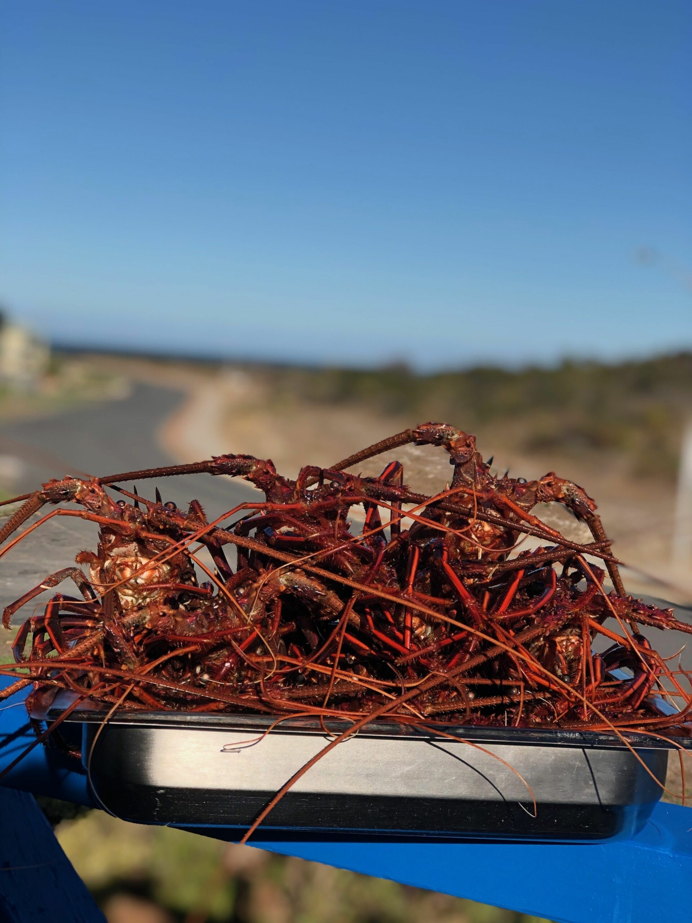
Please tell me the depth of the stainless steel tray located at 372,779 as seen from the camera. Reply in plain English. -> From the lens, the stainless steel tray located at 372,779 is about 71.2 cm away.
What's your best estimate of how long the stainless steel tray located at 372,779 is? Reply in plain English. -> The length of the stainless steel tray located at 372,779 is about 37.0 cm.
